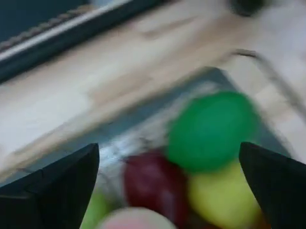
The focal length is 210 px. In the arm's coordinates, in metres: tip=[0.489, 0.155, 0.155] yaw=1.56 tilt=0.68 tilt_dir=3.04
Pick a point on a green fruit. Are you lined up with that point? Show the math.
Green fruit: at (211, 129)
Where the gripper would land if lowered straight down: (153, 168)
Offset right in the picture ≈ 0.044 m
Offset up in the picture ≈ 0.026 m
Picture right, in the arm's axes = (cos(yaw), sin(yaw)) = (cos(1.56), sin(1.56)) = (0.011, 1.000)
Picture up, in the arm's axes = (-sin(yaw), cos(yaw)) = (-1.000, 0.011)
Move = offset right × picture right + offset up × picture up = 0.044 × (0.011, 1.000) + 0.026 × (-1.000, 0.011) = (-0.026, 0.044) m
Goal = tip + move = (0.489, 0.155) + (-0.026, 0.044) = (0.463, 0.199) m
Length of the move = √((-0.026)² + 0.044²) = 0.051 m
Lined up (within 0.02 m)? 0.051 ≥ 0.02, so no
